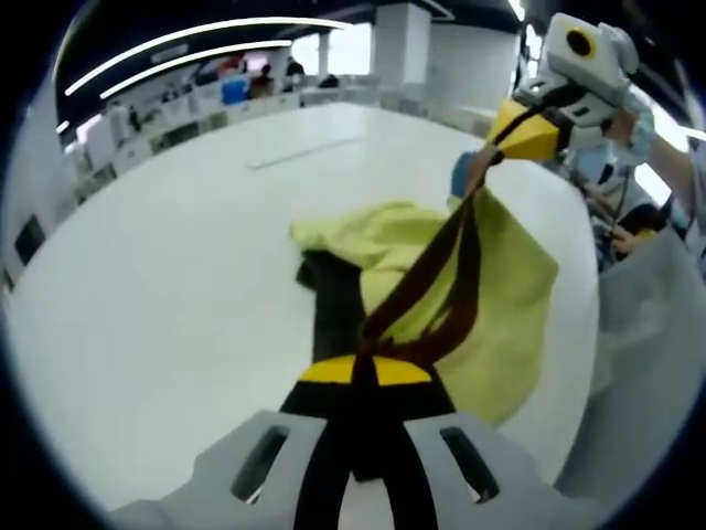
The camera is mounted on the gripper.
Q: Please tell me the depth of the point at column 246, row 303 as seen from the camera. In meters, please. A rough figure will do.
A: about 0.18 m
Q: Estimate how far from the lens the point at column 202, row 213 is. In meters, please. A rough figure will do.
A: about 0.27 m
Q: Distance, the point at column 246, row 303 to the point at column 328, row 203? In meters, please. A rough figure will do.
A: about 0.17 m
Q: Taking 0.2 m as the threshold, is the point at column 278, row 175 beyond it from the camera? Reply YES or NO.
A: YES
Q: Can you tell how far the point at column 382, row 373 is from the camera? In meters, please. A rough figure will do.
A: about 0.09 m
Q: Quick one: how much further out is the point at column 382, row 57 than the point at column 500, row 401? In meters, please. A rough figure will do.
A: about 3.04 m
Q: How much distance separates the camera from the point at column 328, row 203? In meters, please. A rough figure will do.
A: about 0.29 m
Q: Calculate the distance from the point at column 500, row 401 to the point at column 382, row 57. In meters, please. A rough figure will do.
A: about 4.89 m
